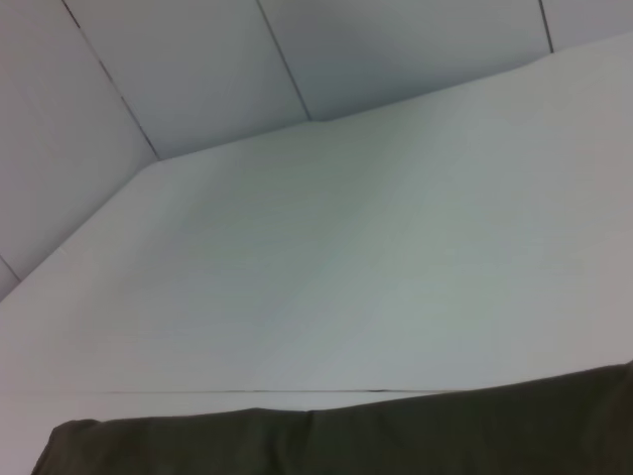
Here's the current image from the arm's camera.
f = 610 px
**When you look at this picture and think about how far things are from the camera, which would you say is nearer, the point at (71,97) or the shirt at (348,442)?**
the shirt at (348,442)

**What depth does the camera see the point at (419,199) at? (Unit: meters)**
0.662 m

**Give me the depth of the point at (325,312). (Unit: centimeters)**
56.1 cm

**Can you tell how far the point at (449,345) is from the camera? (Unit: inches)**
18.1 in

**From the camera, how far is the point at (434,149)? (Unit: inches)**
29.3 in

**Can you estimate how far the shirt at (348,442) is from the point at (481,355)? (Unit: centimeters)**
11.3 cm

